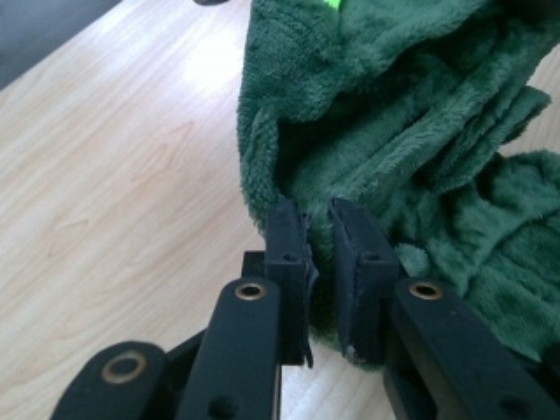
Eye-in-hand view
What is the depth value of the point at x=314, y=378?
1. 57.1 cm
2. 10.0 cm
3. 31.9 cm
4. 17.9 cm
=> 4
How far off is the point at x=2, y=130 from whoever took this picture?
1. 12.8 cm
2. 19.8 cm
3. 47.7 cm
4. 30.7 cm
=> 4
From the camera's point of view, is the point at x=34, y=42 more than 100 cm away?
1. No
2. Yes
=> 2
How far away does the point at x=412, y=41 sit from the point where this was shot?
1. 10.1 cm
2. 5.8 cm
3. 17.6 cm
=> 1
